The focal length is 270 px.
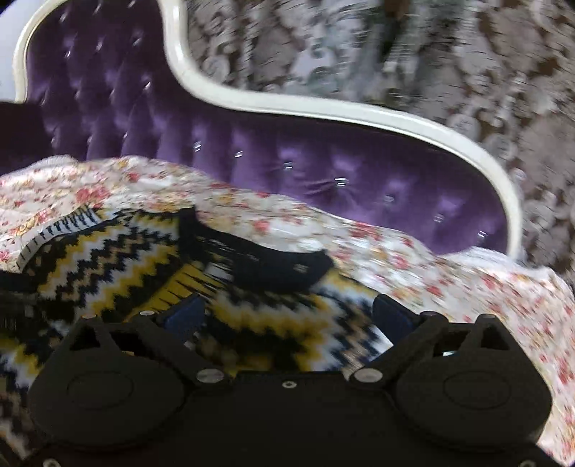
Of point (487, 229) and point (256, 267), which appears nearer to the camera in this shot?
point (256, 267)

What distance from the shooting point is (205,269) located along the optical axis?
0.235 metres

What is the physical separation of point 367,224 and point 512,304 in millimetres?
281

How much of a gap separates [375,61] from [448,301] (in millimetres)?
390

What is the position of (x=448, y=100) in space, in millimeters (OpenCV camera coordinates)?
(268, -230, 358)

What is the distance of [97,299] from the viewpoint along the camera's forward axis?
16.9cm

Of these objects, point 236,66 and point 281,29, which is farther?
point 236,66

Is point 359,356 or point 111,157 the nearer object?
point 359,356

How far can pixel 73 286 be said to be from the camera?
0.169 meters

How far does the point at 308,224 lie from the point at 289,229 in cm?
3.3

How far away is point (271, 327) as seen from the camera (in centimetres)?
19.5

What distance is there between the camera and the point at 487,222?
15.08 inches

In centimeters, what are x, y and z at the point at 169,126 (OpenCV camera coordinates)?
(-24.3, -21.8, 46.6)

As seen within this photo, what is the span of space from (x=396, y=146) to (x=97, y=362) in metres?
0.443

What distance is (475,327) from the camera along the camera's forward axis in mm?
71

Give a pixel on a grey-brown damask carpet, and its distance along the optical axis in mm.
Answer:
(413, 54), 277 mm

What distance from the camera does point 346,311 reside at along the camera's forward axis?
0.227 metres

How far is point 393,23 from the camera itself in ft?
1.057
